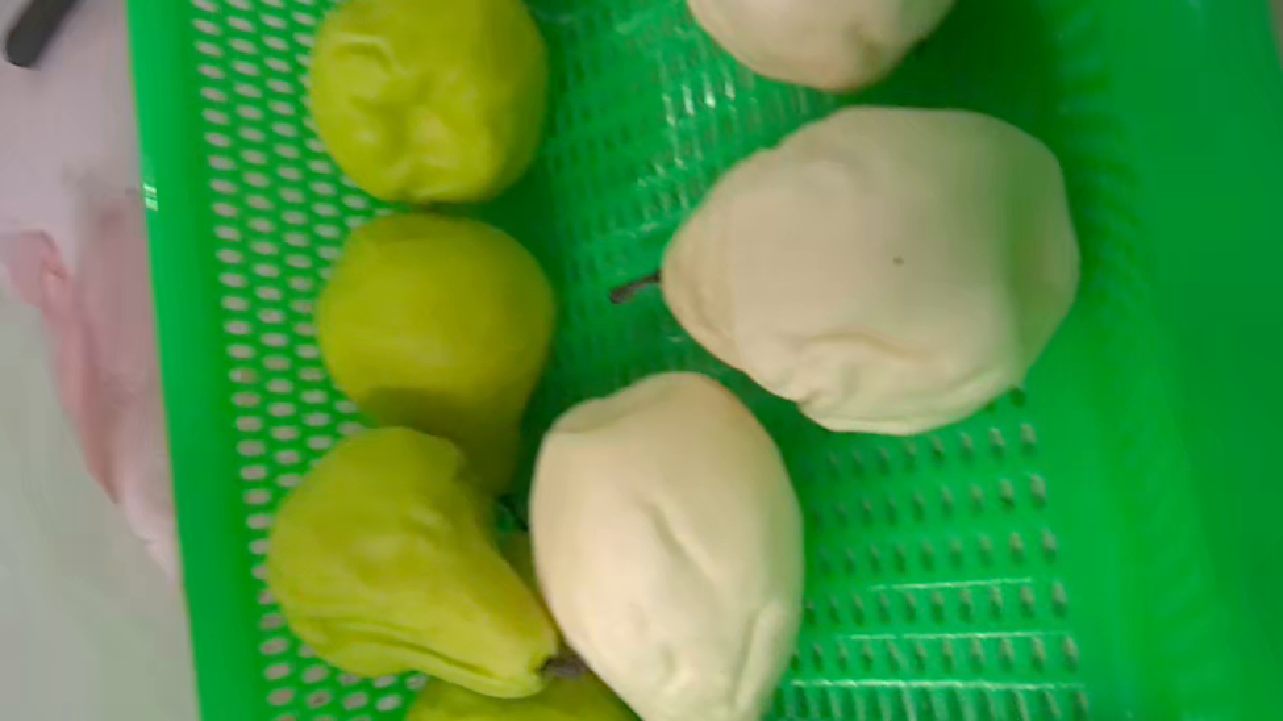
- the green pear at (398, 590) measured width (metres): 0.062
